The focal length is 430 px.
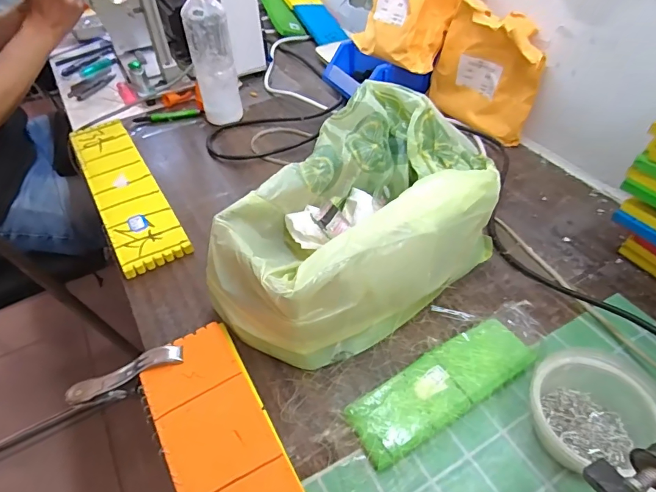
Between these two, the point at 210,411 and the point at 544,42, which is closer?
the point at 210,411

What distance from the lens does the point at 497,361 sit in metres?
0.399

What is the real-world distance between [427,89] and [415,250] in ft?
1.435

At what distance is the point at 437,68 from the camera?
2.253ft

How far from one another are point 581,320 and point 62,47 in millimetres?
1084

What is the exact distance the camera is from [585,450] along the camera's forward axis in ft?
1.091

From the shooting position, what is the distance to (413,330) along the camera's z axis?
0.437 m

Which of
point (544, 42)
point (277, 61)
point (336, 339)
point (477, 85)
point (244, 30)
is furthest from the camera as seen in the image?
point (277, 61)

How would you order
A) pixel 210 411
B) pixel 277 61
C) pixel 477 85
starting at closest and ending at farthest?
pixel 210 411
pixel 477 85
pixel 277 61

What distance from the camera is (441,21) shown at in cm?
65.4

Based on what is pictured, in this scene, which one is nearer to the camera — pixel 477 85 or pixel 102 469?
pixel 477 85

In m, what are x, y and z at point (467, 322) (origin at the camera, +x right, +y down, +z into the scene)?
(0.141, 0.078, 0.435)

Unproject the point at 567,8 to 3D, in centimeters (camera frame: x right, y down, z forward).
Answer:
(29.4, -29.2, 53.0)

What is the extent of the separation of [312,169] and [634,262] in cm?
37.5

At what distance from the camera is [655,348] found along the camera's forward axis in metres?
0.416

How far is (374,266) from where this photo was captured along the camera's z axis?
1.207 ft

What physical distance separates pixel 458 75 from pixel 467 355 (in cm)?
45.0

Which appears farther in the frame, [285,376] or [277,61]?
[277,61]

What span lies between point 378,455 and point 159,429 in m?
0.180

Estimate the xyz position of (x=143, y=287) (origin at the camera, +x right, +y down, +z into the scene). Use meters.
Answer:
(-0.210, 0.047, 0.491)

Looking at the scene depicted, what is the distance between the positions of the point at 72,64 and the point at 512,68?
0.858 meters

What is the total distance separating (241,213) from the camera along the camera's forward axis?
0.422 metres

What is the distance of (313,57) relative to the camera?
90.1 cm
